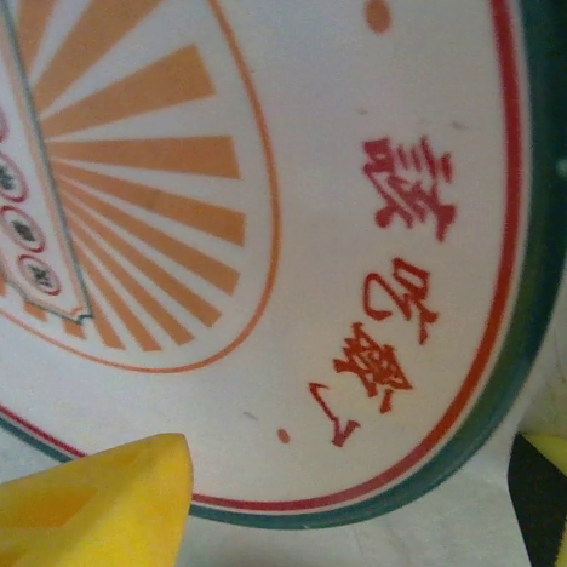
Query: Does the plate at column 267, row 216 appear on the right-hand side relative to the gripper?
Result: No
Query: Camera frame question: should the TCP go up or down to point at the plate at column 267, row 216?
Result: up
